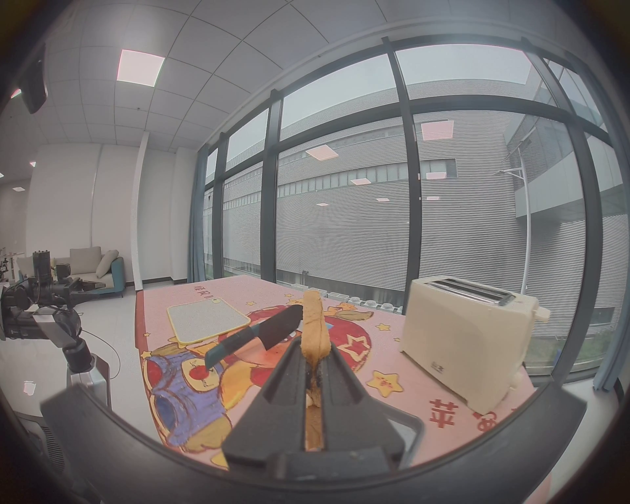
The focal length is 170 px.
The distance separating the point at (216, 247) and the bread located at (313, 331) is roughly 3.13 m.
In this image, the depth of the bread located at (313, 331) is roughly 0.08 m.
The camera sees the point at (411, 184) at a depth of 0.95 m.
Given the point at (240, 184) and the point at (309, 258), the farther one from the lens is the point at (240, 184).
